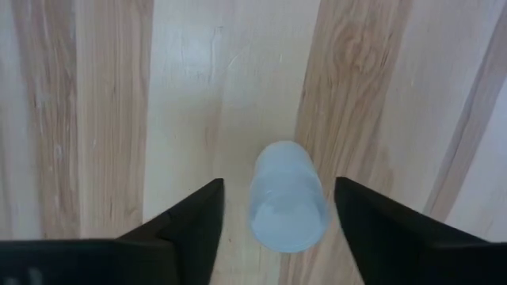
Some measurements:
(1) The pale-blue translucent bottle is how far from the camera (meters)?
Solution: 0.092 m
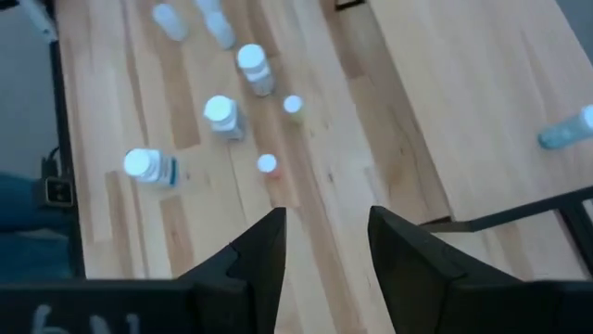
(2) The blue bottle is how far from the camera (meters)?
Solution: 0.279 m
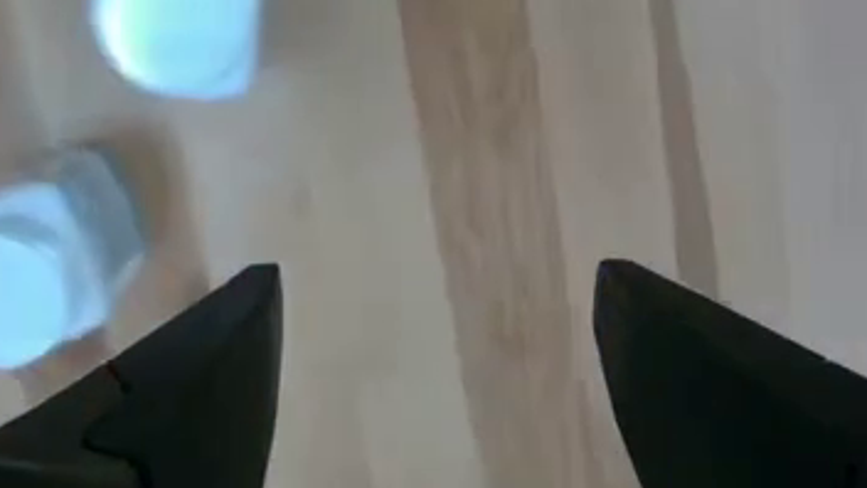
(3) The white bottles is how far from the camera (meters)?
Solution: 0.191 m
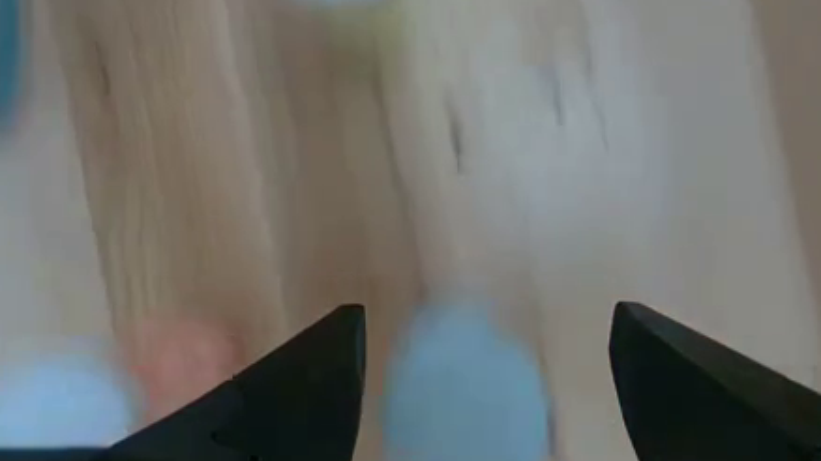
(4) The blurred pale round cap is how far from the camera (meters)?
Solution: 0.104 m
